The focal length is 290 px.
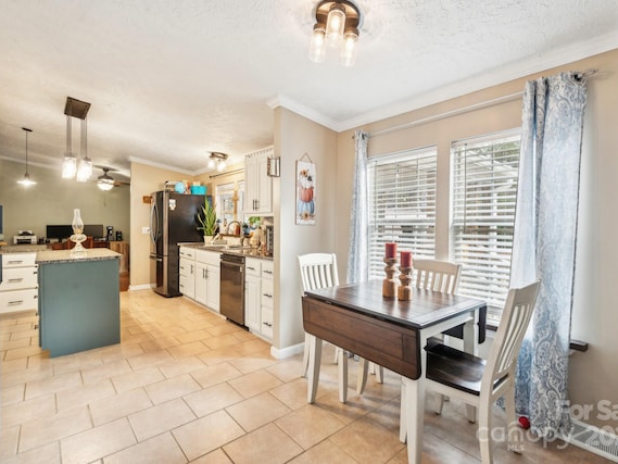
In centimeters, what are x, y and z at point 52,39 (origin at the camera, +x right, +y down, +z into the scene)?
(-173, -130, 205)

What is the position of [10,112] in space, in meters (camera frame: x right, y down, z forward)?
(-3.58, -1.44, 3.66)

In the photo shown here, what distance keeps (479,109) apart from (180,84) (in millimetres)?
2465

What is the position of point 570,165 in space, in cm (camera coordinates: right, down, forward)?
(158, -40, 170)

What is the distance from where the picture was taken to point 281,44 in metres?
1.94

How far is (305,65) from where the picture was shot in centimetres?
220

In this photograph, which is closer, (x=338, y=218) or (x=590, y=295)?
(x=590, y=295)

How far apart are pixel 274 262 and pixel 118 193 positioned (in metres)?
6.64

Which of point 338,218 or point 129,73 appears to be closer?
point 129,73

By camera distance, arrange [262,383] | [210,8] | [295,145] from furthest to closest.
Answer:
[295,145] > [262,383] > [210,8]

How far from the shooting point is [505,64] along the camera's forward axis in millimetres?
2007

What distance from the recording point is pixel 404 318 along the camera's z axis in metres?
1.50

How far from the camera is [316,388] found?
2066 mm

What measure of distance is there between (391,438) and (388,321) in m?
0.77

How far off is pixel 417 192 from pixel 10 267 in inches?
204

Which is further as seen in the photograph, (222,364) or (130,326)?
(130,326)

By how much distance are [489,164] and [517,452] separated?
1.86 meters

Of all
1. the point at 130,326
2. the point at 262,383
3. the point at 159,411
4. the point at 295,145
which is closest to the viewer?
the point at 159,411

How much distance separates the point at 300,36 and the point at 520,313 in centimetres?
200

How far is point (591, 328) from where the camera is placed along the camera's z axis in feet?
5.59

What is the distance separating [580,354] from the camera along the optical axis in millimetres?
1741

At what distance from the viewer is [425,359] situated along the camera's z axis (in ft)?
4.78

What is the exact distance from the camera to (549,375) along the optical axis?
1.71 m
